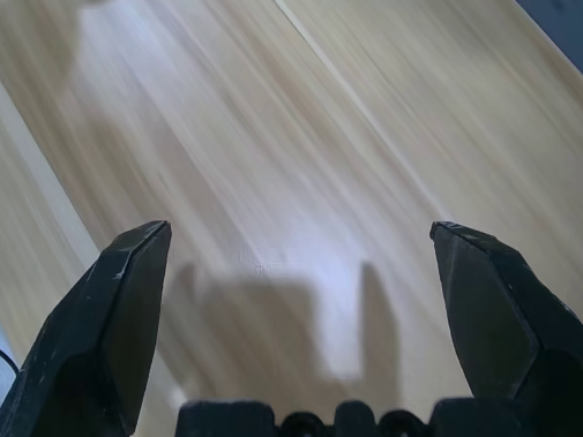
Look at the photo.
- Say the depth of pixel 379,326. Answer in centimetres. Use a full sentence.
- Pixel 379,326 has a depth from the camera of 19.4cm.
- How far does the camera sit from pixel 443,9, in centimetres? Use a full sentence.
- Pixel 443,9 appears at a camera distance of 22.7cm.
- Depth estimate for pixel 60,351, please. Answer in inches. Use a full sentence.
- The depth of pixel 60,351 is 3.1in.
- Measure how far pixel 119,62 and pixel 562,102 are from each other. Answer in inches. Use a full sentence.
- The vector from pixel 119,62 to pixel 562,102 has a length of 8.3in.
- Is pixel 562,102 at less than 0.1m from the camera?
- no
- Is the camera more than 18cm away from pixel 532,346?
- no
